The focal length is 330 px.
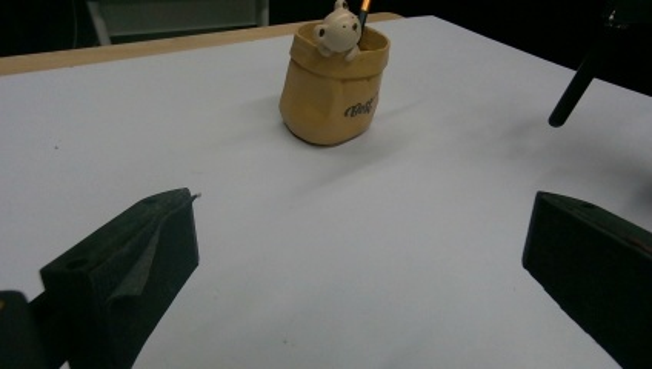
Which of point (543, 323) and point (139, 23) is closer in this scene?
point (543, 323)

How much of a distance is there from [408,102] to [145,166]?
10.25 inches

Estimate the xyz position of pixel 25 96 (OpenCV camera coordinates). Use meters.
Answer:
(-0.254, -0.075, 0.280)

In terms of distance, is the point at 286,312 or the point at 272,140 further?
the point at 272,140

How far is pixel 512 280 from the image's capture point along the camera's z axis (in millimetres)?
200

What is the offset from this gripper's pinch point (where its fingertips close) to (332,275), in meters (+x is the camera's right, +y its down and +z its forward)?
(-0.006, 0.043, 0.074)

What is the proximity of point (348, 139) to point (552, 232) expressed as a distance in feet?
0.694

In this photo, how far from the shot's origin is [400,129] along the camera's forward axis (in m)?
0.314

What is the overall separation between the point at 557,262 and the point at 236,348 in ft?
0.437

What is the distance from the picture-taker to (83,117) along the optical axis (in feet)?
0.881

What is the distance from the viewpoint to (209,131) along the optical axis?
10.86 inches

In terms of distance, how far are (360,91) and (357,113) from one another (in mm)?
19

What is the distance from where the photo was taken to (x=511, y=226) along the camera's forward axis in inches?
9.26

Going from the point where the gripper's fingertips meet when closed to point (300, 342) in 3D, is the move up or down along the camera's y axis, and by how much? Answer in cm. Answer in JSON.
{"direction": "down", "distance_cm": 6.7}

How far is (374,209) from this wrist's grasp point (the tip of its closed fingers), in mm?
119

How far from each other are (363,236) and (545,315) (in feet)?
0.361

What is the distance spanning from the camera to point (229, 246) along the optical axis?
0.633ft

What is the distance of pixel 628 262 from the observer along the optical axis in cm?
6.4

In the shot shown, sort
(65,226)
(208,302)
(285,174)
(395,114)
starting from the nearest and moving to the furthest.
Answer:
(208,302)
(65,226)
(285,174)
(395,114)

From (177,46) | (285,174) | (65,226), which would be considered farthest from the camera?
(177,46)

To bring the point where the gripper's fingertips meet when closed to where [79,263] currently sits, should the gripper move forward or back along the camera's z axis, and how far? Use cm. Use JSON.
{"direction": "back", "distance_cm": 6.0}

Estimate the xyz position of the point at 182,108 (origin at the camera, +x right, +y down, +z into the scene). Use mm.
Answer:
(-128, -68, 296)

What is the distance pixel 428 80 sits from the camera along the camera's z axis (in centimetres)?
40.7

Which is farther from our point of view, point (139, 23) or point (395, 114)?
point (139, 23)

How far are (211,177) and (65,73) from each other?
0.700 feet

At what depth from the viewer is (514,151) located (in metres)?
0.310

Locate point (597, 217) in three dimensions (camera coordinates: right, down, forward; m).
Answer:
(0.060, 0.007, 0.073)
